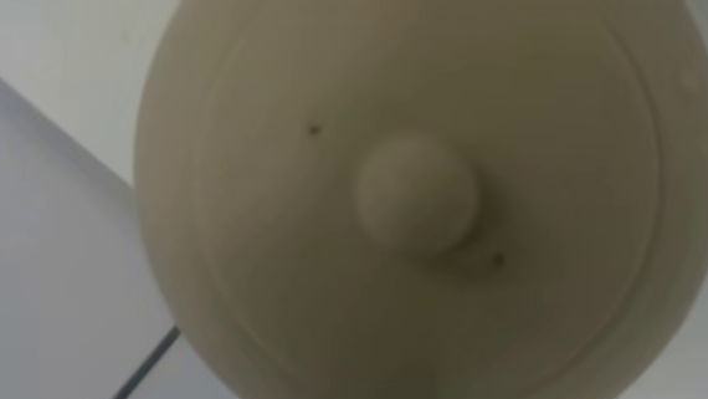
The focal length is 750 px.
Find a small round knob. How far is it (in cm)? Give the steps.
Location: (416, 192)
Edges: (417, 134), (417, 255)
Apparent size = 255 - 134 = 121 px
Real size ≈ 1.6 cm
Depth = focal length × real size / apparent size = 750 × 1.6 / 121 = 9.9 cm
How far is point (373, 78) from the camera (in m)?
0.100
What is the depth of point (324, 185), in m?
0.104
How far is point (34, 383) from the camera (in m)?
0.338
